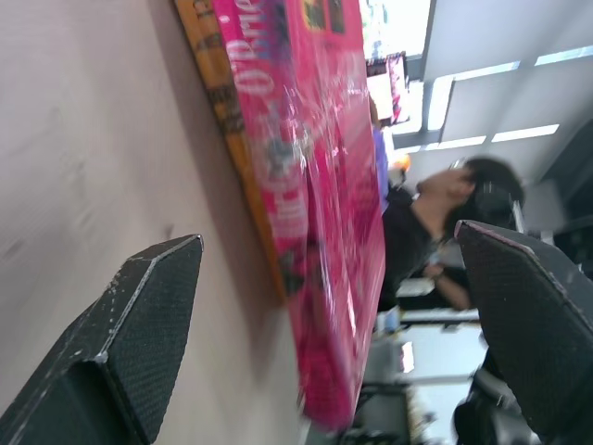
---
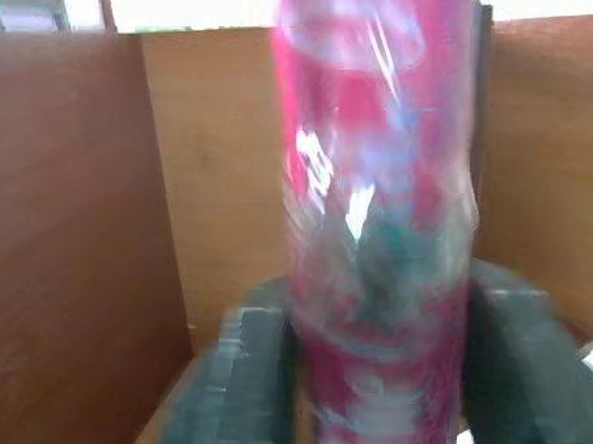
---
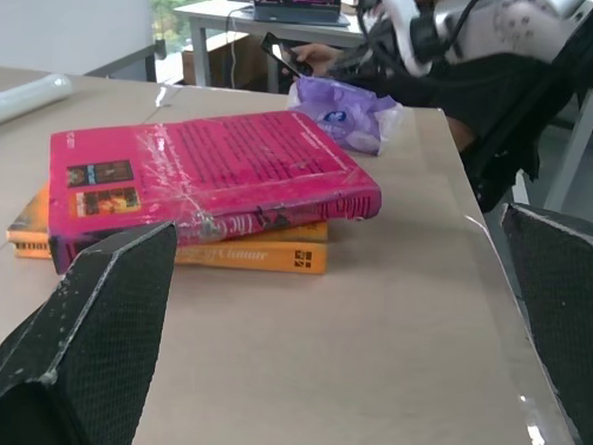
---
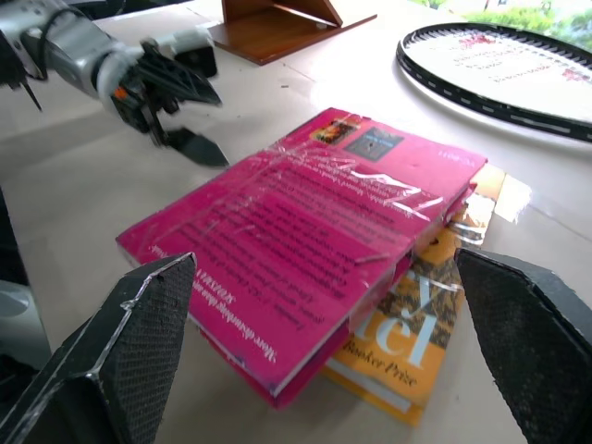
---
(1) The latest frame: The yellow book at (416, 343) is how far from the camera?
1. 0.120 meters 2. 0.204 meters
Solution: 2. 0.204 meters
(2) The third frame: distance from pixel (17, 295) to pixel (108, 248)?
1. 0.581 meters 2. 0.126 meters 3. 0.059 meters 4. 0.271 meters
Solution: 4. 0.271 meters
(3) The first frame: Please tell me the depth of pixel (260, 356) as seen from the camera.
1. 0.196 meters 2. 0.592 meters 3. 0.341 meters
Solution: 1. 0.196 meters
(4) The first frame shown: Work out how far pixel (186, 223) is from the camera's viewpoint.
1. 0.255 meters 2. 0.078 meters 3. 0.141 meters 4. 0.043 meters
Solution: 3. 0.141 meters
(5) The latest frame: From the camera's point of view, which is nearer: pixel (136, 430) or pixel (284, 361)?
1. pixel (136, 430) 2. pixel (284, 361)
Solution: 1. pixel (136, 430)
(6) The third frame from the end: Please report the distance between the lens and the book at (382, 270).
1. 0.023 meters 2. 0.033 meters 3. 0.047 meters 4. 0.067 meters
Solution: 4. 0.067 meters
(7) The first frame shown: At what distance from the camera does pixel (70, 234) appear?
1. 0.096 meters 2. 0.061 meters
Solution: 1. 0.096 meters
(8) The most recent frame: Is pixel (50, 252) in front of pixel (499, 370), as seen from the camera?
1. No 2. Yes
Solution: 1. No
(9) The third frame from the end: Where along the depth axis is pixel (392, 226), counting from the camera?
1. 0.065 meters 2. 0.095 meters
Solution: 1. 0.065 meters
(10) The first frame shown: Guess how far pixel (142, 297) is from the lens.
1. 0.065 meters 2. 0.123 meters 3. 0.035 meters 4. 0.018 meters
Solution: 1. 0.065 meters
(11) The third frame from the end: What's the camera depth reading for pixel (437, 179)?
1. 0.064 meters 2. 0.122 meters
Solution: 1. 0.064 meters
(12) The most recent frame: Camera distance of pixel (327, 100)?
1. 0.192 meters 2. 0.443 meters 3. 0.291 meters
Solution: 2. 0.443 meters
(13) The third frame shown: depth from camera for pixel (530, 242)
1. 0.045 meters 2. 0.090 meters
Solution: 2. 0.090 meters
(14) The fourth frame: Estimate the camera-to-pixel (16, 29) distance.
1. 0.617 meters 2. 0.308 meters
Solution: 2. 0.308 meters
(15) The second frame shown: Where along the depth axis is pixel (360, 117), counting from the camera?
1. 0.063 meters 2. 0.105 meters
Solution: 1. 0.063 meters
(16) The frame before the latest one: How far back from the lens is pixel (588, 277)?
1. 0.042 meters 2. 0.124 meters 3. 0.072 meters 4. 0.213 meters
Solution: 3. 0.072 meters
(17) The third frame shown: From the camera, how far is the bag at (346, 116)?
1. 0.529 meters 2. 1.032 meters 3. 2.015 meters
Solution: 1. 0.529 meters
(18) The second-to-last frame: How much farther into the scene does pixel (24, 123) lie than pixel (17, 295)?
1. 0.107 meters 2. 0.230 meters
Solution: 2. 0.230 meters
